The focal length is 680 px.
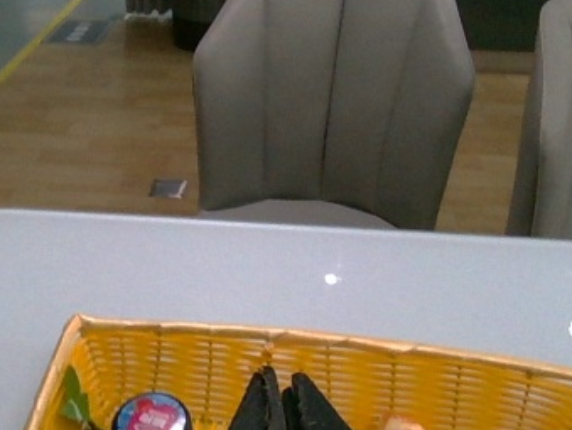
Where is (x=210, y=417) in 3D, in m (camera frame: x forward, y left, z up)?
(0.473, 0.055, -0.145)

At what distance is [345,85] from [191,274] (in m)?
0.51

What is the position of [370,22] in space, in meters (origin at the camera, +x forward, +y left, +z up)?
(1.023, -0.121, 0.281)

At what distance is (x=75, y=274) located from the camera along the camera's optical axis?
648mm

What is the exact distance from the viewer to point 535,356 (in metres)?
0.58

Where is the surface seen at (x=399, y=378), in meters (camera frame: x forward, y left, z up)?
(0.473, -0.078, -0.114)

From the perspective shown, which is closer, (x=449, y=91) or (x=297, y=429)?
(x=297, y=429)

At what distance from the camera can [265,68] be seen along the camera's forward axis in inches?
41.53

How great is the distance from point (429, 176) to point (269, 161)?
25.5 centimetres

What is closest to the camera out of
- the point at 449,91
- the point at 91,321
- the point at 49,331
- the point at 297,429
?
the point at 297,429

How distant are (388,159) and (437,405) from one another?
0.64 m

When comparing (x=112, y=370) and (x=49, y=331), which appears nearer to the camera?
(x=112, y=370)

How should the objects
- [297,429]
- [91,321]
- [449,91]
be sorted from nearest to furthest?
1. [297,429]
2. [91,321]
3. [449,91]

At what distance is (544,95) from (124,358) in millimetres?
715

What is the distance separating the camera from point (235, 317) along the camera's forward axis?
0.60m

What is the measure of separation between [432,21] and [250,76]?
0.27 metres

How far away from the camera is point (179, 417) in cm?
37.4

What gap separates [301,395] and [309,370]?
389 millimetres

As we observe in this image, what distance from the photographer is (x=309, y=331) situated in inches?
18.53

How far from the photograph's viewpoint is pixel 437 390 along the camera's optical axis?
47.5cm

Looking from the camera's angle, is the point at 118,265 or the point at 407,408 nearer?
the point at 407,408

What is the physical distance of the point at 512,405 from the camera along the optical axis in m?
0.48

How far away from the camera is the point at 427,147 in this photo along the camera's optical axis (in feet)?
3.40
